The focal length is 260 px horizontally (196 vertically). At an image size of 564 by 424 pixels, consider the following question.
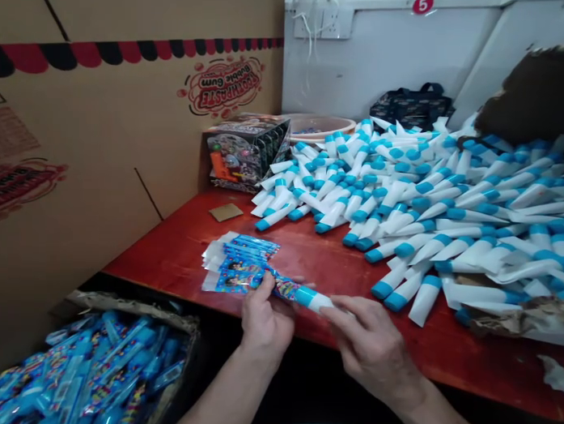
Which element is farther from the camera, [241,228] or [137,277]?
[241,228]

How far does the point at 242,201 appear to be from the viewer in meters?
0.66

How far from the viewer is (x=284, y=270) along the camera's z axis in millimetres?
491

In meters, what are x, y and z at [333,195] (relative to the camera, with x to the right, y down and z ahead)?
(0.128, -0.056, 0.629)

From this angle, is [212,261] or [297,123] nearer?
[212,261]

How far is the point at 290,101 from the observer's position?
93.4 centimetres

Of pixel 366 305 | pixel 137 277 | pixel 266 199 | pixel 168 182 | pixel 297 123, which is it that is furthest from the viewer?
pixel 297 123

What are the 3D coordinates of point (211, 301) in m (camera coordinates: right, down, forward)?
(-0.117, 0.194, 0.442)

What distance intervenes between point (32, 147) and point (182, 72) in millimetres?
311

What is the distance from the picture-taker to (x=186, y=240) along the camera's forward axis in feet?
1.80

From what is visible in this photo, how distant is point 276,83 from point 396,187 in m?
0.68

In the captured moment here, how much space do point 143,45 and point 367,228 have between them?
574mm

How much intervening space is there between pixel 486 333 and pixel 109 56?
2.372ft

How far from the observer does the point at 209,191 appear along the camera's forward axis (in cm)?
70.1

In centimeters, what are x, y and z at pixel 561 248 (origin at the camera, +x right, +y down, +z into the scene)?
(46.6, 8.1, 42.2)

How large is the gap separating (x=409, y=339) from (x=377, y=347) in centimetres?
17.0

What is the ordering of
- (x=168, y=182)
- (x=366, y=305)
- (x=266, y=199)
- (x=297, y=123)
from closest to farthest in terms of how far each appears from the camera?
(x=366, y=305) < (x=168, y=182) < (x=266, y=199) < (x=297, y=123)

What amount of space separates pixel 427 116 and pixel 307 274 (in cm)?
69.4

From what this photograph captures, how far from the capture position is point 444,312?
42.0 centimetres

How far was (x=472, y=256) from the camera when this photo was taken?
0.44 metres

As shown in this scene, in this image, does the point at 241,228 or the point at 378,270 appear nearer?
the point at 378,270

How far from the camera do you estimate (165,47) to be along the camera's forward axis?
0.41m

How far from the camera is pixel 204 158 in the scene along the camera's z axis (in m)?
0.64
